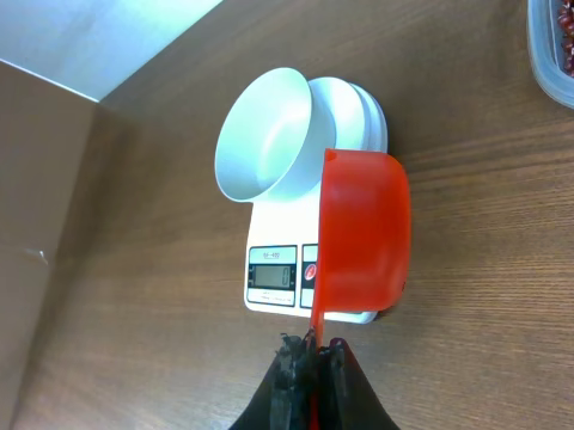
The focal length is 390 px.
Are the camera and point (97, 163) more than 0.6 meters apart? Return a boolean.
True
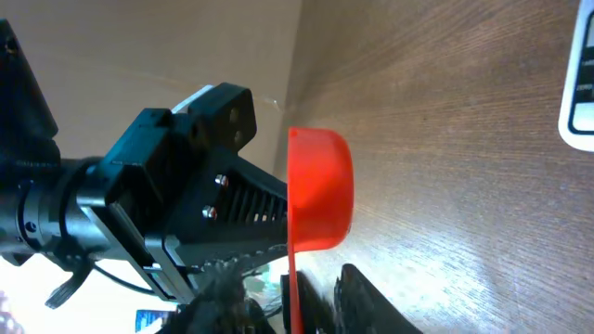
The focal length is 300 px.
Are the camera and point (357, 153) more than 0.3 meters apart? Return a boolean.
True
